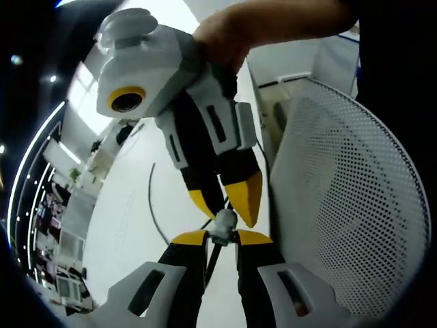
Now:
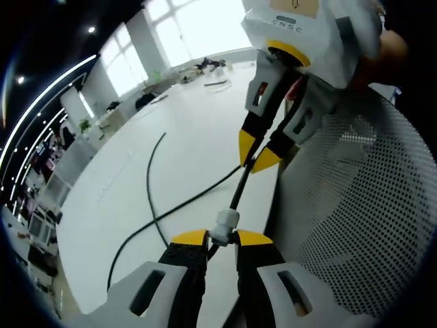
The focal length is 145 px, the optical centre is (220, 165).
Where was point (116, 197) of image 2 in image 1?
[131, 238]
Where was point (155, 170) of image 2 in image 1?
[157, 203]
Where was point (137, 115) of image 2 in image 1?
[123, 150]
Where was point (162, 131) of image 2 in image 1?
[151, 162]
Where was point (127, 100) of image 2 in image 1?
[107, 137]
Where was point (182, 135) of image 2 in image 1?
[170, 161]
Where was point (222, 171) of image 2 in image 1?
hidden
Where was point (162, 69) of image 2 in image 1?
hidden
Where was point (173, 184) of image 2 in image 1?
[178, 211]
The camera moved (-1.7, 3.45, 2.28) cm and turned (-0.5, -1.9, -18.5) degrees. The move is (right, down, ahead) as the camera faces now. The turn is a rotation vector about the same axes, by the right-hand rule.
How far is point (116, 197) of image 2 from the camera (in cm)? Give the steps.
Match in image 1: (131, 238)
Lens distortion: too large to triangulate
Depth by eye: about 39.4 cm
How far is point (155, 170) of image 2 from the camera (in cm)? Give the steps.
Match in image 1: (157, 203)
Lens distortion: too large to triangulate
Depth by eye: about 42.7 cm
